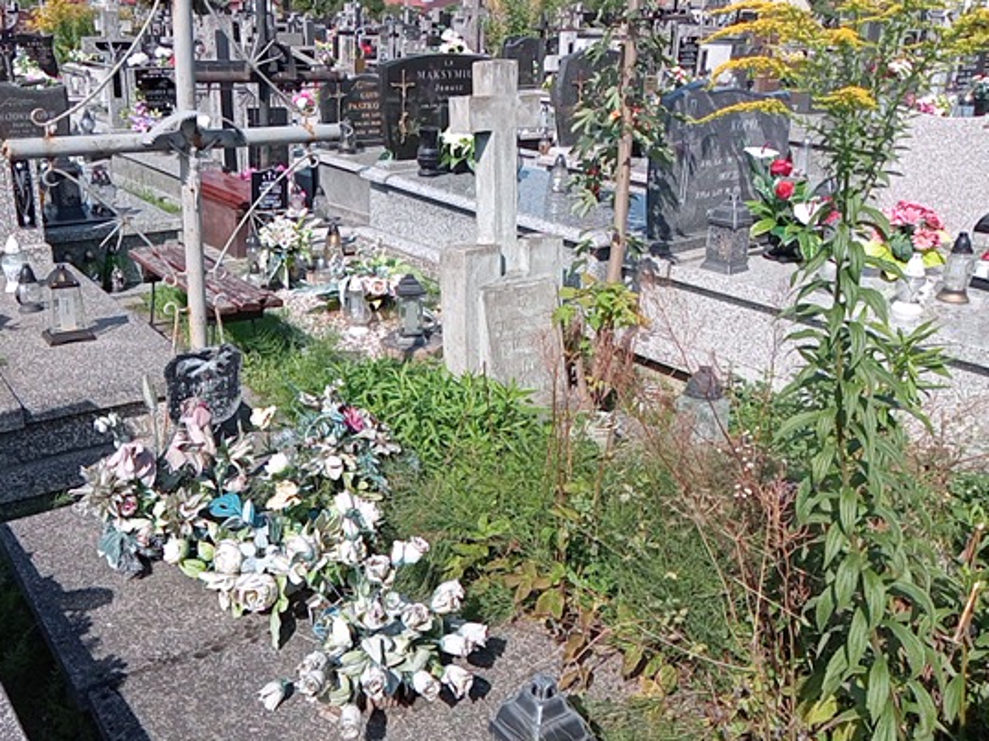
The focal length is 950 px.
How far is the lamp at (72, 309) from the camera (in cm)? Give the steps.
Endpoints: (58, 263), (79, 342)
Physical span ≈ 32.6 cm
Span in pixels = √((79 − 58)² + (342 − 263)²) = 82 px
Distance from the camera = focal length × physical span / span in pixels = 950 × 32.6 / 82 = 377.7 cm
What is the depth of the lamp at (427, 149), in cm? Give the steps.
Endpoints: (426, 127), (429, 177)
Physical span ≈ 33.0 cm
Span in pixels = √((429 − 426)² + (177 − 127)²) = 50 px
Distance from the camera = focal length × physical span / span in pixels = 950 × 33.0 / 50 = 627.0 cm
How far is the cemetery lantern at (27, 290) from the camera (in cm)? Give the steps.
Endpoints: (24, 262), (31, 312)
Physical span ≈ 22.4 cm
Span in pixels = √((31 − 24)² + (312 − 262)²) = 50 px
Distance from the camera = focal length × physical span / span in pixels = 950 × 22.4 / 50 = 425.6 cm
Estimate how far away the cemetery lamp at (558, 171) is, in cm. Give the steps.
Endpoints: (559, 153), (561, 193)
Physical span ≈ 23.8 cm
Span in pixels = √((561 − 559)² + (193 − 153)²) = 40 px
Distance from the camera = focal length × physical span / span in pixels = 950 × 23.8 / 40 = 565.2 cm
